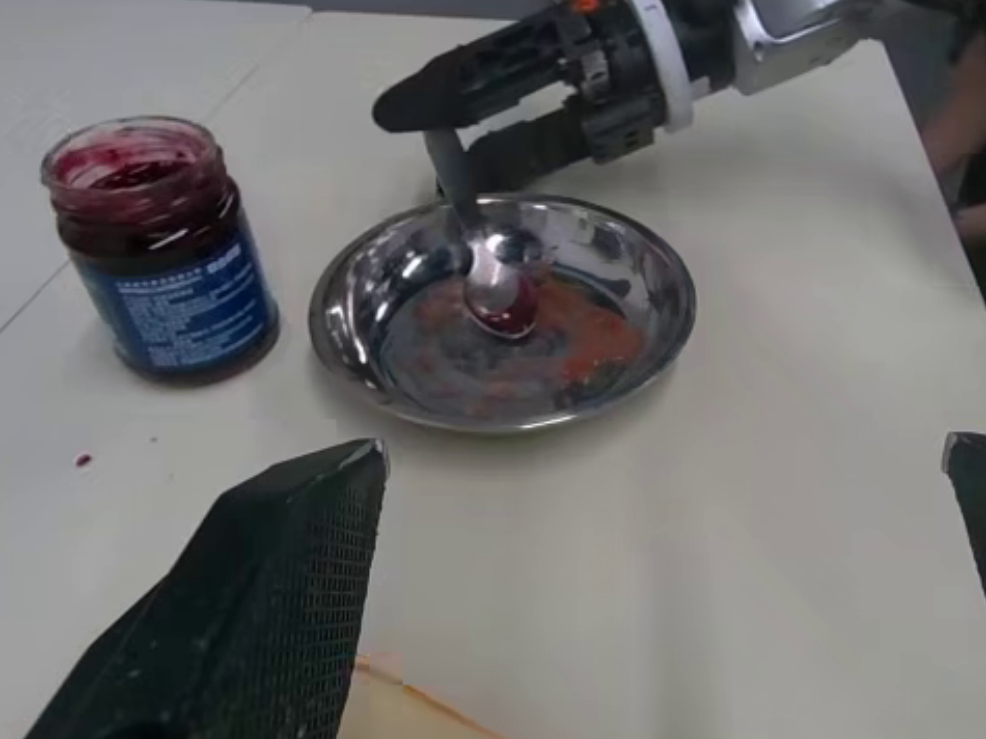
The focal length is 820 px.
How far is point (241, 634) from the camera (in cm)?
6.3
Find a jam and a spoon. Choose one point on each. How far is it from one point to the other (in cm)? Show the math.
Jam: pixel (148, 200), depth ≈ 24.9 cm
Spoon: pixel (499, 291), depth ≈ 32.0 cm
Offset across the image ≈ 10.1 cm
Depth offset = 32.0 − 24.9 = 7.1 cm
Straight-line distance = √(offset across the image² + depth offset²) = √(10.1² + 7.1²) = 12.3 cm
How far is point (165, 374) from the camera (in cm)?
28.7
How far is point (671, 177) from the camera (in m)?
0.40
